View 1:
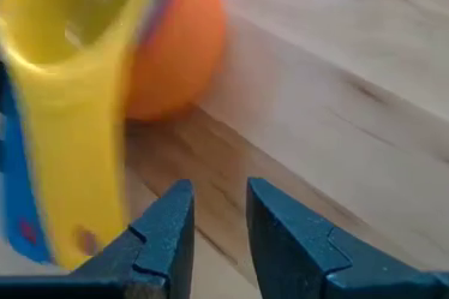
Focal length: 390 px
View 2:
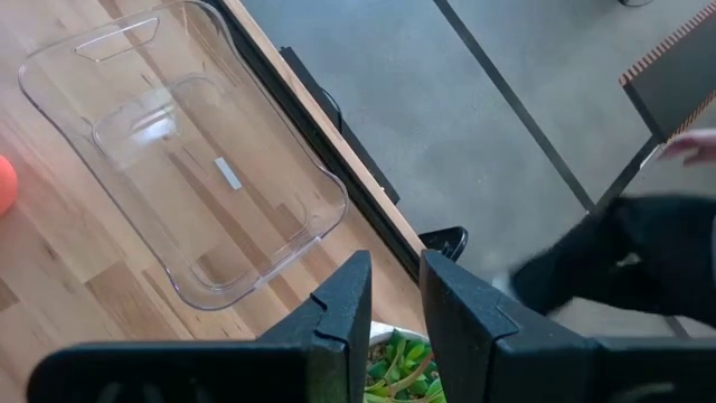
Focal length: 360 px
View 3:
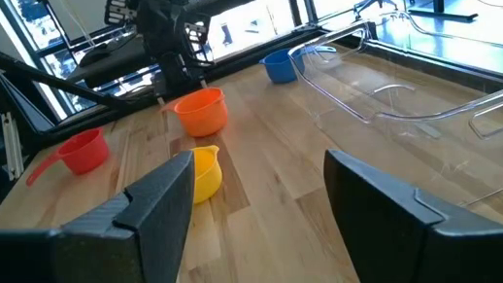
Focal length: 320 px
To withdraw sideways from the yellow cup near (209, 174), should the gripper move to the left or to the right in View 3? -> right
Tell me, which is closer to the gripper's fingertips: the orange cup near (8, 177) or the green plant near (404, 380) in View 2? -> the green plant
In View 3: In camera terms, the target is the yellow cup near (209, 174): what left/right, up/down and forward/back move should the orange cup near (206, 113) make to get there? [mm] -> right 15 millimetres; down 69 millimetres; back 133 millimetres
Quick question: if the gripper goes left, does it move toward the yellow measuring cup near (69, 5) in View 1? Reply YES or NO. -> YES
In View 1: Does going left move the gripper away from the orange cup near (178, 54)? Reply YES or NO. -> NO
